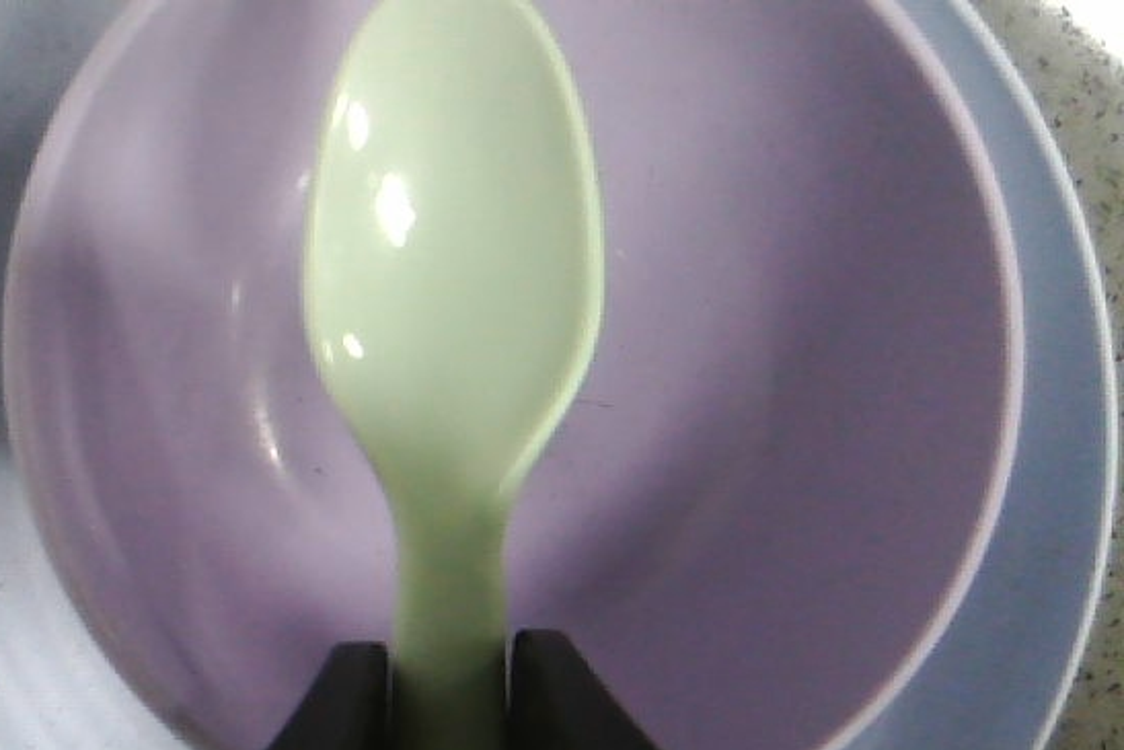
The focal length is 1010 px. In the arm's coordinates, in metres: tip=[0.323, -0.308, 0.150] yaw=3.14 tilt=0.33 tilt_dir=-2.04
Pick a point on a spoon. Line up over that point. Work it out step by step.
Spoon: pixel (457, 309)
Spot straight below the gripper: (445, 702)
Offset right in the image ≈ 0.001 m
Offset up in the image ≈ 0.047 m
Image right, in the arm's axes = (cos(yaw), sin(yaw)) = (cos(3.14), sin(3.14)) = (-1.000, 0.002)
Image up, in the arm's axes = (-sin(yaw), cos(yaw)) = (-0.002, -1.000)
Move = offset right × image right + offset up × image up = 0.001 × (-1.000, 0.002) + 0.047 × (-0.002, -1.000) = (-0.001, -0.047) m
New position = tip + move = (0.323, -0.308) + (-0.001, -0.047) = (0.322, -0.355) m
Length of the move = √((-0.001)² + (-0.047)²) = 0.047 m
Lined up before the move (within 0.02 m)? 0.047 ≥ 0.02, so no
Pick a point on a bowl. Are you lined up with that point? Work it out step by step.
Bowl: pixel (796, 411)
Spot straight below the gripper: (445, 702)
Offset right in the image ≈ 0.068 m
Offset up in the image ≈ 0.033 m
Image right, in the arm's axes = (cos(yaw), sin(yaw)) = (cos(3.14), sin(3.14)) = (-1.000, 0.002)
Image up, in the arm's axes = (-sin(yaw), cos(yaw)) = (-0.002, -1.000)
Move = offset right × image right + offset up × image up = 0.068 × (-1.000, 0.002) + 0.033 × (-0.002, -1.000) = (-0.068, -0.033) m
New position = tip + move = (0.323, -0.308) + (-0.068, -0.033) = (0.255, -0.341) m
Length of the move = √((-0.068)² + (-0.033)²) = 0.076 m
Lined up (within 0.02 m)? 0.076 ≥ 0.02, so no
